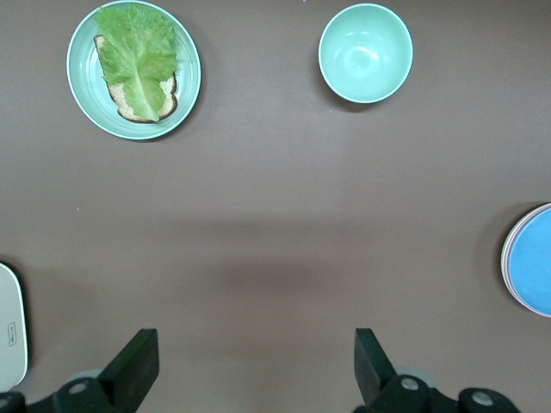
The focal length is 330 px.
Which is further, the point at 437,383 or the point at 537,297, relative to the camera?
the point at 437,383

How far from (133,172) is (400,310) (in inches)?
20.25

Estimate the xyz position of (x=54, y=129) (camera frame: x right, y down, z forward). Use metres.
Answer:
(-0.359, -0.130, 0.532)

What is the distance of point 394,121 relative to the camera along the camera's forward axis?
1.760 ft

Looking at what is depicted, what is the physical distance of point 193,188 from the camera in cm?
54.9

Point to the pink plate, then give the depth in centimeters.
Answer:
(508, 258), 55.2 centimeters

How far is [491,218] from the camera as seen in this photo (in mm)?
563

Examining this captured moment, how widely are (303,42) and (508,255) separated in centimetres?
48.3

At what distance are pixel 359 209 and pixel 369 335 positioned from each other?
43.3 cm

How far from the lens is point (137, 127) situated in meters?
0.52

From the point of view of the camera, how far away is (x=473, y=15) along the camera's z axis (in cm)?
51.3

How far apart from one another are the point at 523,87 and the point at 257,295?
552 millimetres

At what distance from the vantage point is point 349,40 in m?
0.50

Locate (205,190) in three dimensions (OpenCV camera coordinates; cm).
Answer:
(-12.0, -3.2, 54.9)

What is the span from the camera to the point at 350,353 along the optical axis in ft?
1.96

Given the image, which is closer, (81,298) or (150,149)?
(150,149)

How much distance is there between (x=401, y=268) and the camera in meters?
0.57

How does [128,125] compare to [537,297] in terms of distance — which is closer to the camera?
[128,125]
